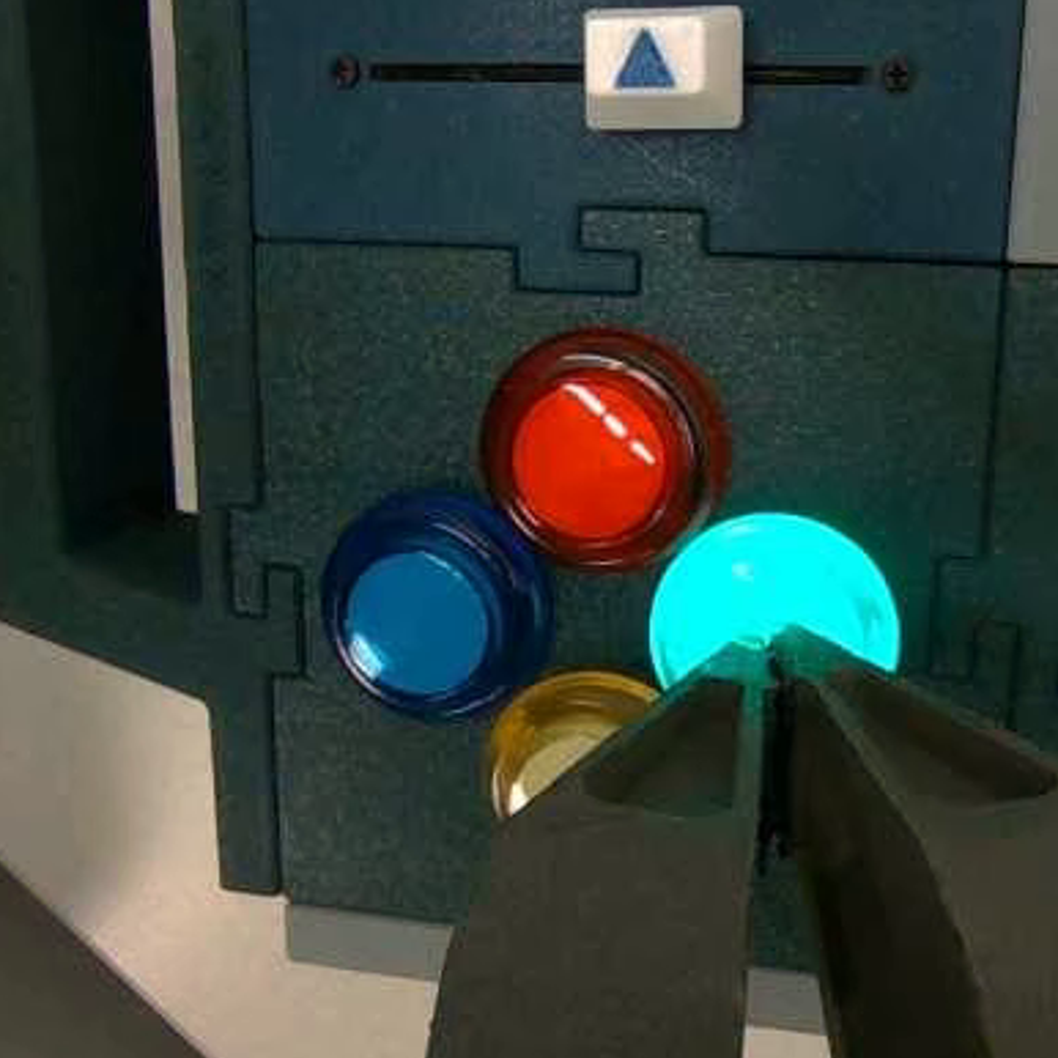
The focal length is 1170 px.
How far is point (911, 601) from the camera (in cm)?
15.5
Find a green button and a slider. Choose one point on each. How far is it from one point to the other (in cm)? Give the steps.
Green button: pixel (771, 585), depth ≈ 15.2 cm
Slider: pixel (664, 69), depth ≈ 13.5 cm
Gap across the image ≈ 6.3 cm
Depth gap = 15.2 - 13.5 = 1.7 cm
Straight-line distance = √(gap across the image² + depth gap²) = √(6.3² + 1.7²) = 6.5 cm
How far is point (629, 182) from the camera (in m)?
0.150
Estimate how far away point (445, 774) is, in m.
0.171
